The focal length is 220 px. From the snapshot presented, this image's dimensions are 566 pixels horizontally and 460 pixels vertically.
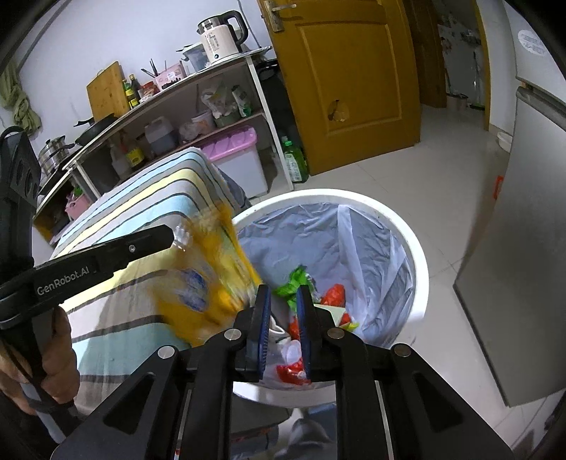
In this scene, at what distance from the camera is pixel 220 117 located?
1039mm

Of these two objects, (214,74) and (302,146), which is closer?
(214,74)

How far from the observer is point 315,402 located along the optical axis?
11.5cm

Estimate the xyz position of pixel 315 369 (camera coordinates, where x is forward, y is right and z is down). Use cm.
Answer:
(6.3, 1.1, 4.4)

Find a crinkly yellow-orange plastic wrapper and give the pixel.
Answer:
[209,279]

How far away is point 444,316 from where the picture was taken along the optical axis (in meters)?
0.505

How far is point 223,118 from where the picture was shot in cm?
104.4

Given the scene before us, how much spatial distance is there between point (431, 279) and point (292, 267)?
0.575 m

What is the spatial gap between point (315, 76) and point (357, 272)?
969 millimetres

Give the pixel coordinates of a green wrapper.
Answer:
[295, 281]

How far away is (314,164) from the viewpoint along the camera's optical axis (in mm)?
1142

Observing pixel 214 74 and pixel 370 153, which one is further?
pixel 370 153

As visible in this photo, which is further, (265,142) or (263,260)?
(265,142)

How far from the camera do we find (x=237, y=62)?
2.210 ft

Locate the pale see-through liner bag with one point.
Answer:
[318, 243]

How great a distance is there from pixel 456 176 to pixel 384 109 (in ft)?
1.844

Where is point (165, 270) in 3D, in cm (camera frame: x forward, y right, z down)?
(19.0, -11.4, 3.2)

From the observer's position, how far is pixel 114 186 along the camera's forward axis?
1035 mm

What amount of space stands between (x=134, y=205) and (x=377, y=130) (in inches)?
49.14

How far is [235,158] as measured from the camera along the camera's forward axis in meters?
0.988
